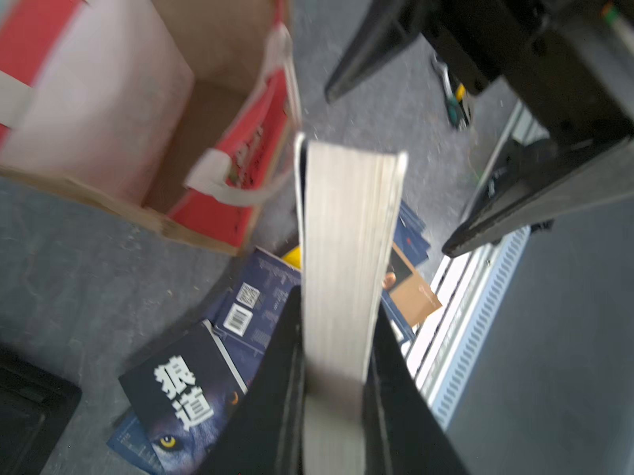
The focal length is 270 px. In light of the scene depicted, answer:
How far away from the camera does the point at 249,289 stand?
1.230 ft

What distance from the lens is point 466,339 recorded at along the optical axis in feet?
1.458

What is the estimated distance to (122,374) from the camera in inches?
15.25

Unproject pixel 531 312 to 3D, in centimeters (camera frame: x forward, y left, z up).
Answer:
(45.4, -37.7, -12.3)

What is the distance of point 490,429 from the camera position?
1.387 feet

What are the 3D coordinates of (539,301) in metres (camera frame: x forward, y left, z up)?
(0.457, -0.394, -0.106)

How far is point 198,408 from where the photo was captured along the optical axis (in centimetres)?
35.6

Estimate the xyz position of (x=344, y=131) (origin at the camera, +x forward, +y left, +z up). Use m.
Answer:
(0.448, -0.049, 0.171)

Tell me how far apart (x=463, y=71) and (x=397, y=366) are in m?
0.152

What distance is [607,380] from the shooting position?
1.435 feet

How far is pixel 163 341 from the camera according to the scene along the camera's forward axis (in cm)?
39.5

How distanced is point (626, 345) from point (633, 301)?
76 mm

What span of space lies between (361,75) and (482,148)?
0.437 meters

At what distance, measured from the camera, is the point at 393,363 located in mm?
64

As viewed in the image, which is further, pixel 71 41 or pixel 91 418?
pixel 91 418

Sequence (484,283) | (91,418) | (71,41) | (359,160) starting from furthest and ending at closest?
(484,283) → (91,418) → (71,41) → (359,160)

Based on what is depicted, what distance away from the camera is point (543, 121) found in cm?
11.8

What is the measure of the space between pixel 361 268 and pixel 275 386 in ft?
0.105

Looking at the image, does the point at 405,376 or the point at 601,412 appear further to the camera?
the point at 601,412

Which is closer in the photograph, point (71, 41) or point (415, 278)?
point (71, 41)

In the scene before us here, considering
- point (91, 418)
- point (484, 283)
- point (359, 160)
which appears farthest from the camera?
point (484, 283)

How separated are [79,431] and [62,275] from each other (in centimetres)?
20.1

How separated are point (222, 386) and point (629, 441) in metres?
0.652
